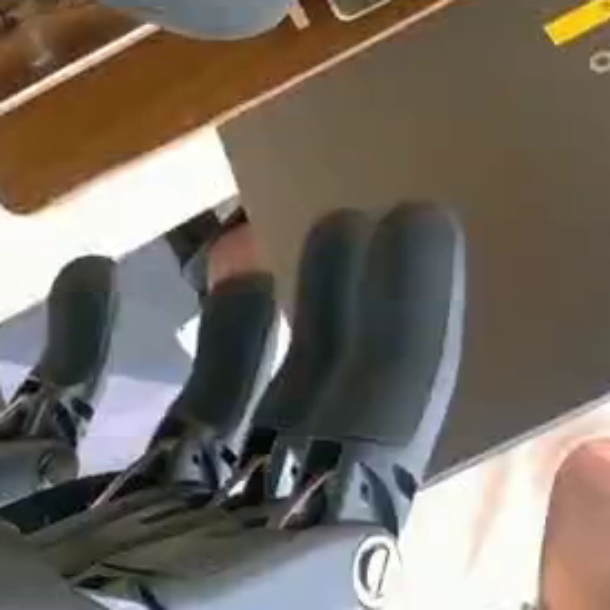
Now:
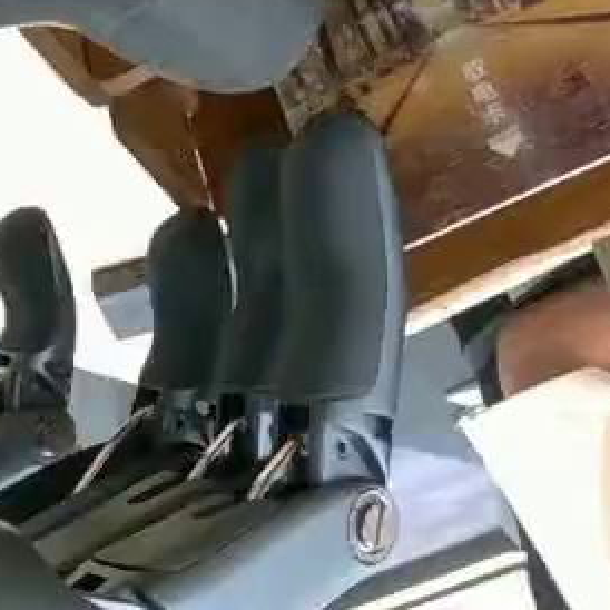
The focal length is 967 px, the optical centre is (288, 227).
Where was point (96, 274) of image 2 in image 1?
out of view
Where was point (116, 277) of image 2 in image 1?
out of view
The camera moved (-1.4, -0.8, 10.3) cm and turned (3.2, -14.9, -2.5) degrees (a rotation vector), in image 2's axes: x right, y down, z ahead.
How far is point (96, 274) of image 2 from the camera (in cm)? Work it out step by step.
In image 1: out of view, so can't triangulate
Depth ≈ 41.3 cm
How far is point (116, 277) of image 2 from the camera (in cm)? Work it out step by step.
In image 1: out of view, so can't triangulate
Depth ≈ 41.5 cm
